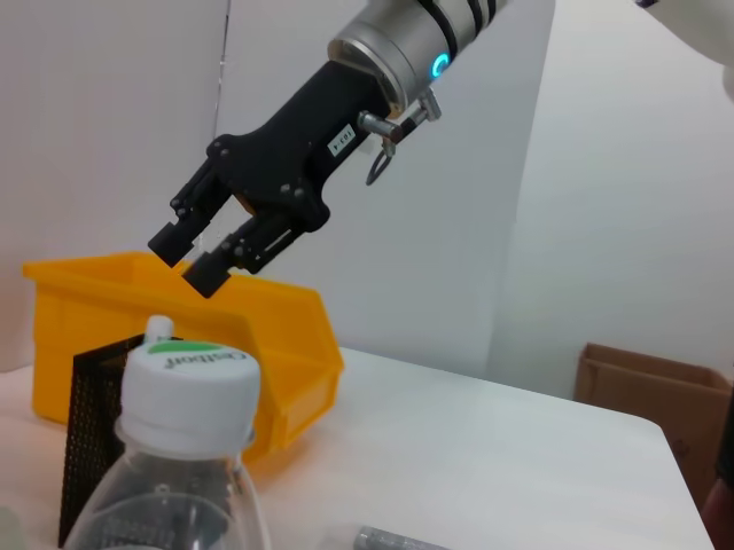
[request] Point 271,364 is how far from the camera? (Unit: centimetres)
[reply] around 59.7 centimeters
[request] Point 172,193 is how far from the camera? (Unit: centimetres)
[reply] around 85.2 centimeters
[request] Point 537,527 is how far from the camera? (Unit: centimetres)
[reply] around 49.5 centimeters
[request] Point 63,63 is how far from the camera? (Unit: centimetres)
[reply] around 62.1 centimeters
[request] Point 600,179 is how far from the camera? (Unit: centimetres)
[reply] around 265.1 centimeters
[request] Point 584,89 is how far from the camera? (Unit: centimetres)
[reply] around 260.5 centimeters
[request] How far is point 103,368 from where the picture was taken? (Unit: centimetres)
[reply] around 36.2 centimeters
